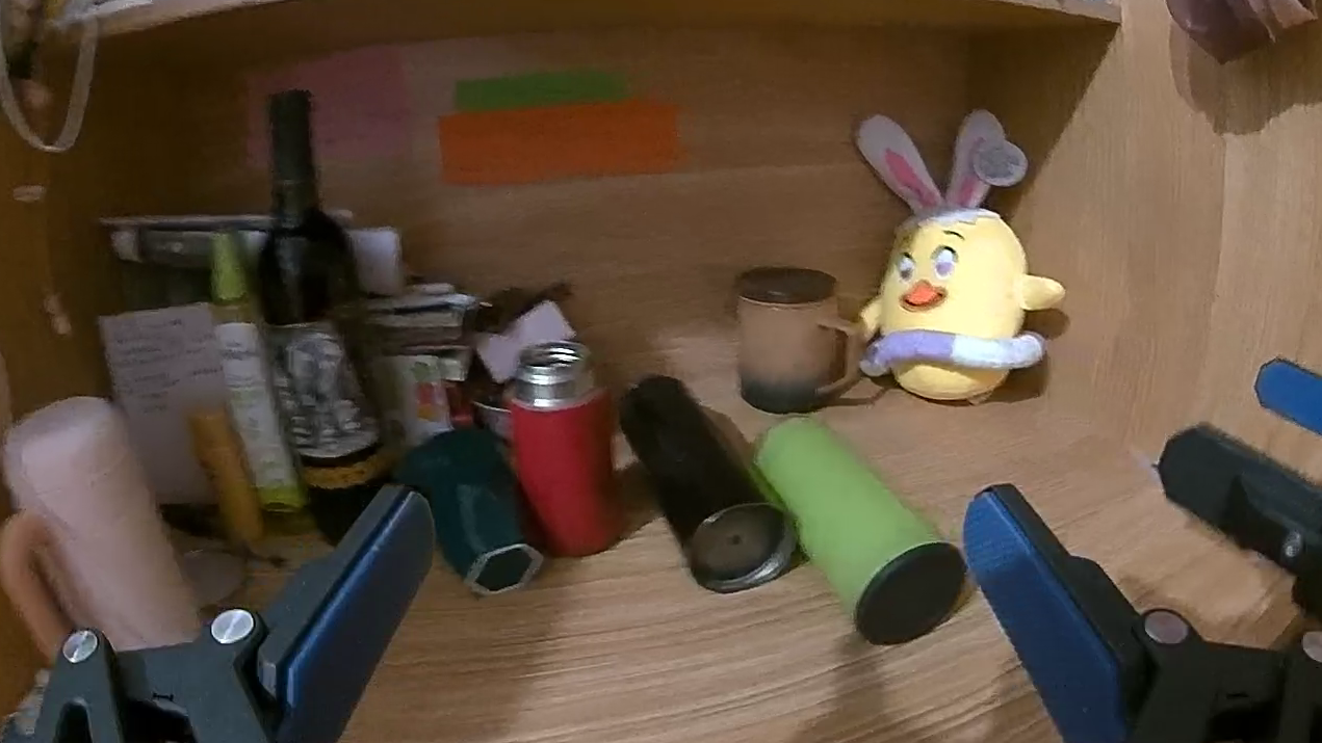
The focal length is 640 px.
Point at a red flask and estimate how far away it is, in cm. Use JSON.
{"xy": [558, 408], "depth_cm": 34.4}
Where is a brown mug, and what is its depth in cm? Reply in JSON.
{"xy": [789, 310], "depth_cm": 52.6}
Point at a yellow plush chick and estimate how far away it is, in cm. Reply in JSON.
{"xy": [957, 291], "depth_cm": 51.7}
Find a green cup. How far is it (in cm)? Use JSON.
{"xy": [882, 558], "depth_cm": 27.8}
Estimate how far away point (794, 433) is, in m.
0.409
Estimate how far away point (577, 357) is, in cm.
36.2
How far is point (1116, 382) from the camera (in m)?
0.467
